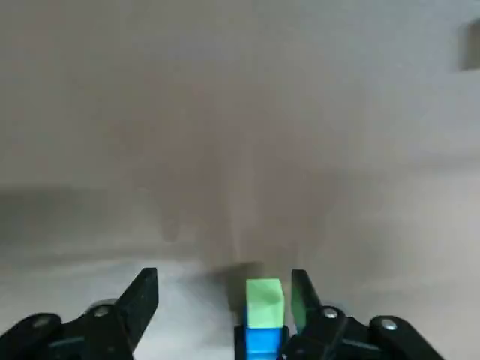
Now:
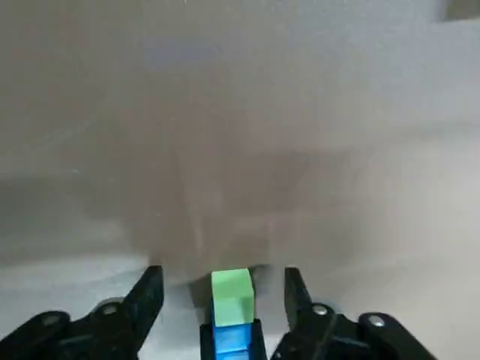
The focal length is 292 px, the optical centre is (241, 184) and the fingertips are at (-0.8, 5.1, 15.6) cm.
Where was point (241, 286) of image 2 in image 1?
[272, 293]
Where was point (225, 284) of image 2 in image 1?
[257, 291]
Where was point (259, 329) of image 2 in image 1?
[287, 335]
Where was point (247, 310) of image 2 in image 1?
[276, 316]
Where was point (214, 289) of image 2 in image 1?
[248, 294]
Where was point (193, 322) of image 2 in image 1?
[227, 323]
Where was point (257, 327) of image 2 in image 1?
[286, 333]
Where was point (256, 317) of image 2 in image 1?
[285, 324]
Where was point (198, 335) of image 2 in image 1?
[232, 336]
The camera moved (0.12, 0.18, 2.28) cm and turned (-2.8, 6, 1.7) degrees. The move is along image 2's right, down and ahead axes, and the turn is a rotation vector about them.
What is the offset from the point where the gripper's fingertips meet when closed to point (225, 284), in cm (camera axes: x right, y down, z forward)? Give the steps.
In image 1: (257, 291)
Lens distortion: small
With the camera's turn undone = (257, 291) rotated by (2.8, -6, -1.7) degrees = (229, 275)
Disparity in y = 275 - 284 = -9 px, too small to triangulate
Depth by eye: about 14.3 cm
Right of the camera = (x - centre x) * depth / focal length = (225 - 241) * 14.3 / 292 = -0.8 cm
Down from the camera = (y - centre y) * depth / focal length = (284 - 184) * 14.3 / 292 = 4.9 cm
Offset = (right, down, depth) - fingertips = (-0.8, 4.9, 14.3) - (-0.8, 5.1, 15.6) = (0.0, -0.2, -1.3) cm
Between the fingers? yes
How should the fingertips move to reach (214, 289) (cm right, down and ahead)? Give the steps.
In image 1: (248, 294)
Lens distortion: small
With the camera's turn undone = (248, 294) rotated by (2.8, -6, -1.7) degrees = (221, 278)
Disparity in y = 278 - 289 = -11 px
Pixels from centre = 278 - 184 = 94 px
Depth = (focal length * move down - pixels from centre * move ahead) / disparity = (292 * 0.18 - 94 * 2.28) / (-11) = (52.56 - 214.32) / (-11) = -161.76 / (-11) = 14.7 cm
Right of the camera = (x - centre x) * depth / focal length = (214 - 241) * 14.7 / 292 = -1.4 cm
Down from the camera = (y - centre y) * depth / focal length = (289 - 184) * 14.7 / 292 = 5.3 cm
Offset = (right, down, depth) - fingertips = (-1.4, 5.3, 14.7) - (-0.8, 5.1, 15.6) = (-0.6, 0.2, -0.9) cm
Between the fingers? yes
